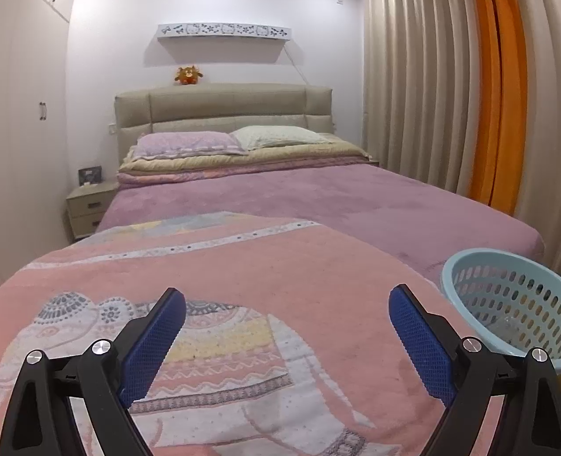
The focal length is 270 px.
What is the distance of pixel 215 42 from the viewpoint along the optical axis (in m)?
1.888

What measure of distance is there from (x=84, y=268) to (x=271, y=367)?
275 millimetres

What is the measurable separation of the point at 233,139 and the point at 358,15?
215.3 centimetres

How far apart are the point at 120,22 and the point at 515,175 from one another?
10.604 feet

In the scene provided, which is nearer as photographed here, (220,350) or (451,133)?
(220,350)

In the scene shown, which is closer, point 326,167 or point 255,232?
point 255,232

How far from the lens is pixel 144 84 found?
1.815 metres

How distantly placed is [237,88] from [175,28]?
78.1 cm

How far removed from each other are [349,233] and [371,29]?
2504 millimetres

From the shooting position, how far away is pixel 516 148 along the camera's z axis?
3.954 ft

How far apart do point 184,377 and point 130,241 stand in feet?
0.852

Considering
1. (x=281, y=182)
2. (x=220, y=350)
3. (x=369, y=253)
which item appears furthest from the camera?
(x=281, y=182)

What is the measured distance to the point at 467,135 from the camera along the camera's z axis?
59.90 inches

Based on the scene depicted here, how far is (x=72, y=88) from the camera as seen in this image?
155.5 centimetres

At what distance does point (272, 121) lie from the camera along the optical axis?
7.055ft

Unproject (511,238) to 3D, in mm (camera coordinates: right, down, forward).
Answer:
(883, 53, 761)

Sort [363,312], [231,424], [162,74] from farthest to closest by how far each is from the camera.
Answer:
[162,74]
[363,312]
[231,424]

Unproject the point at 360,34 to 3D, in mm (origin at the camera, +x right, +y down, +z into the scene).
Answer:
(858, -2101, 2306)

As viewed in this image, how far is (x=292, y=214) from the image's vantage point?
98.5cm

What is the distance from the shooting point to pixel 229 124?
2.002 meters

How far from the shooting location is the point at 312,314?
9.60 inches

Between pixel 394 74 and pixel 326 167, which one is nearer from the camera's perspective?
pixel 326 167

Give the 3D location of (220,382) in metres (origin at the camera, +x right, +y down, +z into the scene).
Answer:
(-0.045, 0.114, 0.174)
